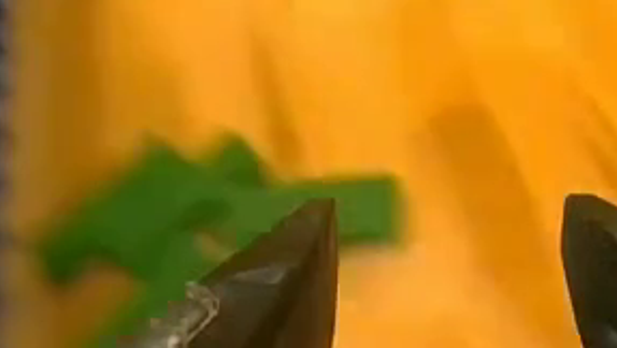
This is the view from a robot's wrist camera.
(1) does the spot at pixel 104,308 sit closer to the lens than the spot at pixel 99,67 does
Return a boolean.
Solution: True
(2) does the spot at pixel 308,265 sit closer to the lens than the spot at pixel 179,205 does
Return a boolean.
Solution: True
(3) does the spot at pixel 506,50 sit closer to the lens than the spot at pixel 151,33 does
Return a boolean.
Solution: True
